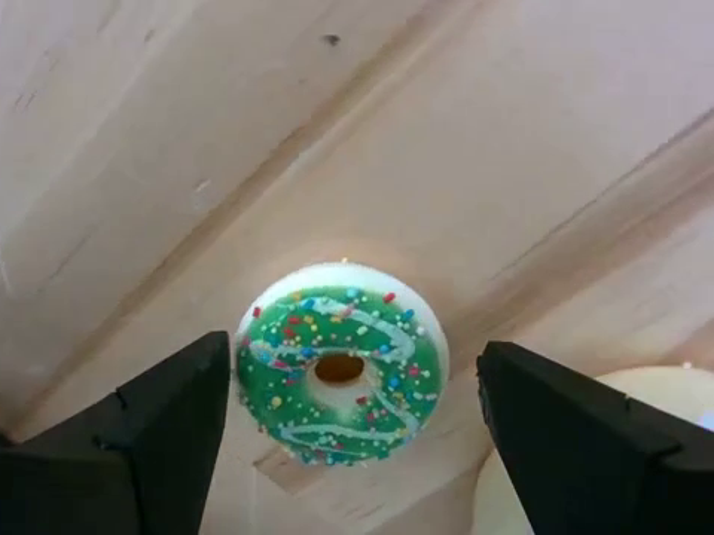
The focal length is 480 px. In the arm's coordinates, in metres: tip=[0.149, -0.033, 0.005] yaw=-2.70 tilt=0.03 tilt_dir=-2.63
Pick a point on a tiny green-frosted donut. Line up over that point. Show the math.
Tiny green-frosted donut: pixel (341, 364)
Where the gripper would land: (359, 356)
Error right in the image ≈ -0.003 m
Error up in the image ≈ -0.007 m
Image right, in the arm's axes = (cos(yaw), sin(yaw)) = (cos(-2.70), sin(-2.70)) = (-0.904, -0.427)
Image up, in the arm's axes = (-sin(yaw), cos(yaw)) = (0.427, -0.904)
Move = error right × image right + error up × image up = -0.003 × (-0.904, -0.427) + (-0.007) × (0.427, -0.904) = (0.000, 0.008) m
Goal = tip + move = (0.149, -0.033) + (0.000, 0.008) = (0.149, -0.025) m
Length of the move = √(0.000² + 0.008²) = 0.008 m
Lined up to begin with (within 0.02 m)? 0.008 < 0.02, so yes
